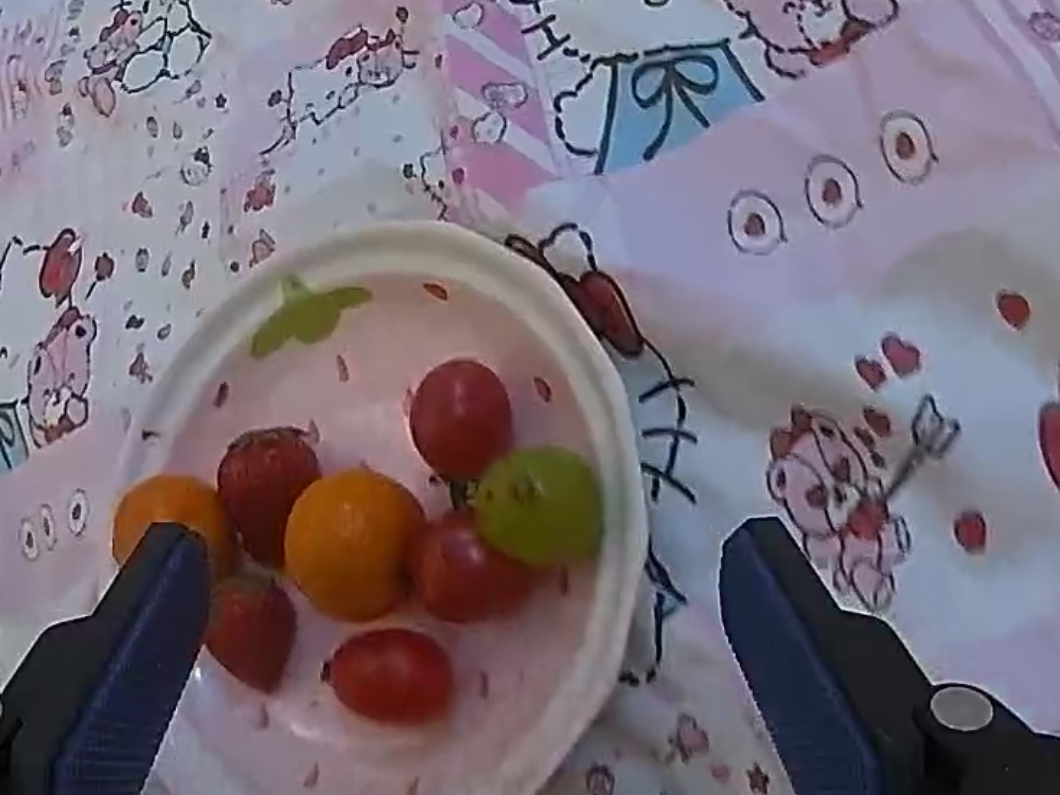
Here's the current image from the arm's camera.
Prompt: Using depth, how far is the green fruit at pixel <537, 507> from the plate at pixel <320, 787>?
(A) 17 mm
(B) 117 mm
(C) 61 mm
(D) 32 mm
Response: B

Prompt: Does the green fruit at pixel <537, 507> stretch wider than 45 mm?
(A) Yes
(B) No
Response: B

